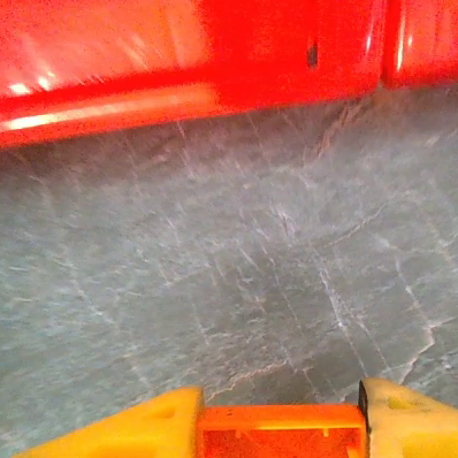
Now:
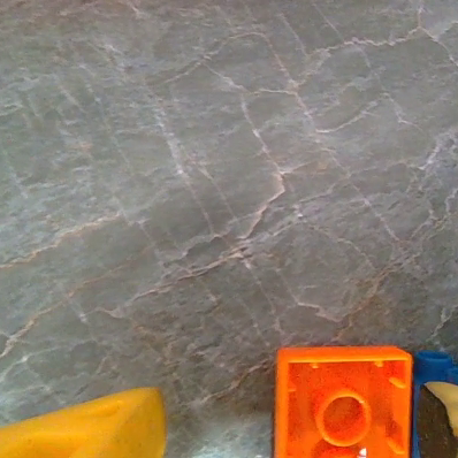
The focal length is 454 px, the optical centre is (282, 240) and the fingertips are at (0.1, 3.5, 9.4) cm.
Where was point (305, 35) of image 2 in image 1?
[453, 199]
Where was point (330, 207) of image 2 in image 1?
out of view
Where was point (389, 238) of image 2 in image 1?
out of view
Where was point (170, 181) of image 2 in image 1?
[331, 332]
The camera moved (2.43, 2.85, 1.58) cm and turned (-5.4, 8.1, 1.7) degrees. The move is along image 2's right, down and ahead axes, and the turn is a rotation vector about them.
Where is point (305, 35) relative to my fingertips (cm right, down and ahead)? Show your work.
Same point in image 1: (453, 199)
Lens distortion: small
Corrected for the turn = (453, 199) rotated by (5.4, -8.1, -1.7) degrees = (383, 154)
Disparity in y = 154 - 35 = 119 px
Pixels from centre = 154 - 240 = -86 px
Depth = (focal length * move down - pixels from centre * move ahead) / disparity = (454 * 2.85 - (-86) * 1.58) / 119 = (1293.9 - (-135.88)) / 119 = 1429.78 / 119 = 12.0 cm
Right of the camera = (x - centre x) * depth / focal length = (305 - 282) * 12.0 / 454 = 0.6 cm
Down from the camera = (y - centre y) * depth / focal length = (35 - 240) * 12.0 / 454 = -5.4 cm
From the fingertips = (right, down, depth) - fingertips = (0.6, -5.4, 12.0) - (0.1, 3.5, 9.4) = (0.5, -8.9, 2.6) cm
Between the fingers? no
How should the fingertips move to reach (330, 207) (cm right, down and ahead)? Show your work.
Same point in image 1: out of view, so can't triangulate
Estimated depth ~ 12.1 cm
Right of the camera = (x - centre x) * depth / focal length = (330 - 282) * 12.1 / 454 = 1.3 cm
Down from the camera = (y - centre y) * depth / focal length = (207 - 240) * 12.1 / 454 = -0.9 cm
From the fingertips = (right, down, depth) - fingertips = (1.3, -0.9, 12.1) - (0.1, 3.5, 9.4) = (1.2, -4.4, 2.7) cm
Between the fingers? no
